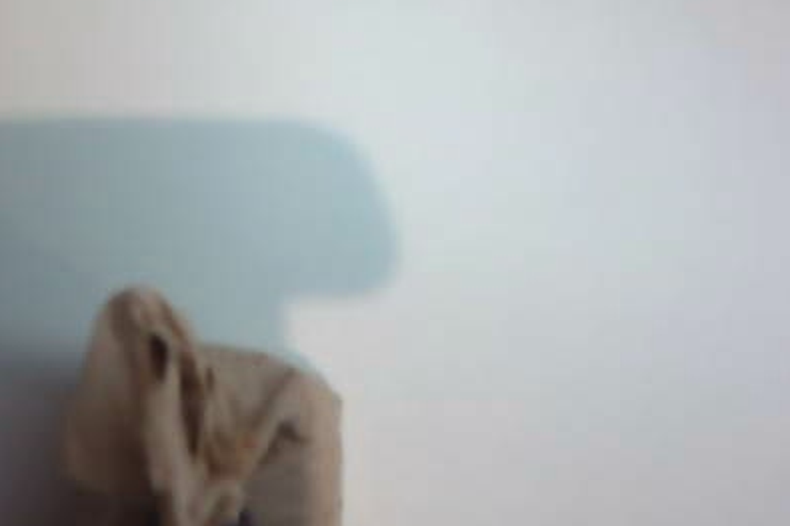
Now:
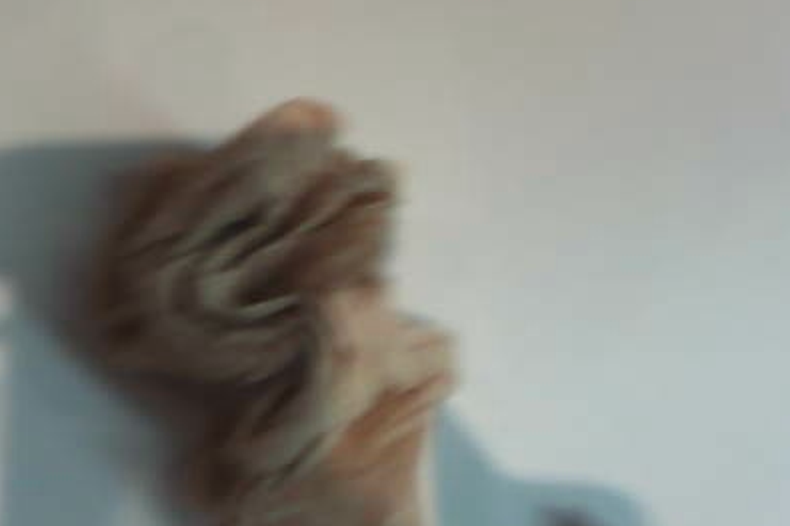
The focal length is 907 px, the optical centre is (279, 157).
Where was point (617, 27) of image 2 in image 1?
out of view
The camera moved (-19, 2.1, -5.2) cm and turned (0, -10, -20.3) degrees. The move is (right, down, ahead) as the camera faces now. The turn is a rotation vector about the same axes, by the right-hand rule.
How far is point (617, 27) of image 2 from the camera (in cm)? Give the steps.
Match in image 1: out of view, so can't triangulate
Estimated depth ≈ 18.6 cm
